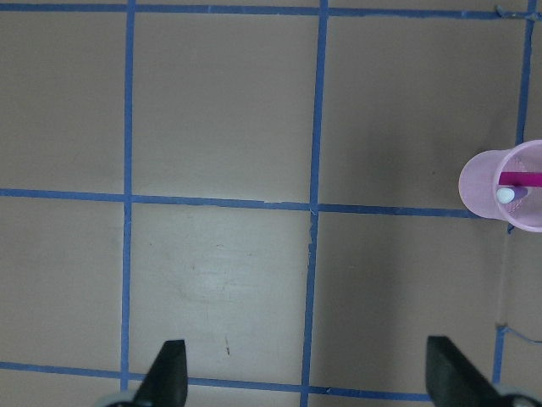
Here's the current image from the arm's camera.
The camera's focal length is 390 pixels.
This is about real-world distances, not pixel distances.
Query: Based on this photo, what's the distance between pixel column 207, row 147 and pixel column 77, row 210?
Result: Looks like 7.5 in.
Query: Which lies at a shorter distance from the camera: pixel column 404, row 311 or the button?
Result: I can't tell, because I don't see any button.
